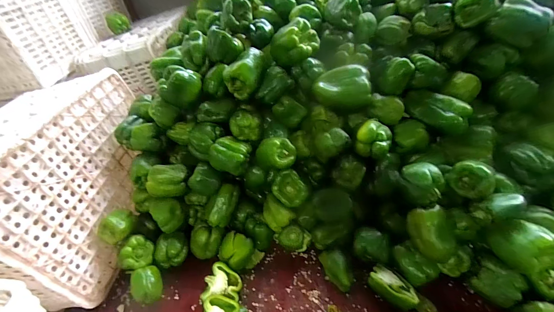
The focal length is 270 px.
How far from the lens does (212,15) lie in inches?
29.35

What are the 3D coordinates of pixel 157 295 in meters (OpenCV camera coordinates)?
(-0.238, 0.278, 0.536)

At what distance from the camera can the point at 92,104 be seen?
0.64 meters

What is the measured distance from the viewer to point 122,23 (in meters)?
1.00

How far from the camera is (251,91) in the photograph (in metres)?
0.59

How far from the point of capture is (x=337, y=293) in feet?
1.76

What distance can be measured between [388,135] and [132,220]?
57.8cm

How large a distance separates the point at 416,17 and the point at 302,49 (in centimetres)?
27.6

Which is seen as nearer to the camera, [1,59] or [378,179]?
[378,179]

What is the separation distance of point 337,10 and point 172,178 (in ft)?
1.71

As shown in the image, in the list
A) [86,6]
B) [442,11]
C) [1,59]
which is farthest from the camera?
[86,6]

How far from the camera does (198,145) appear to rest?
1.942 feet

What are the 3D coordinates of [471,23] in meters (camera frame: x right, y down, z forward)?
(0.428, -0.289, 0.591)

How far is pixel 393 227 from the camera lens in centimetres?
57.9

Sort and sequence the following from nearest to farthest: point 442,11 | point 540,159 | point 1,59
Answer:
point 540,159 → point 442,11 → point 1,59

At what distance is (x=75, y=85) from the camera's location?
0.70 m

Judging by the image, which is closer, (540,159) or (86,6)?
(540,159)

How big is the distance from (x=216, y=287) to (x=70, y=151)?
41.3cm

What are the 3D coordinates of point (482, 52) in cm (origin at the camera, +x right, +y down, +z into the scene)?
(45.1, -22.6, 59.0)

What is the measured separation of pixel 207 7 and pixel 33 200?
660 mm

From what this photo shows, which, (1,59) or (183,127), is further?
(1,59)

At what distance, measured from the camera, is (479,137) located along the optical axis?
560 mm

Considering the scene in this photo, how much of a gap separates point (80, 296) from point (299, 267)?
0.43 m
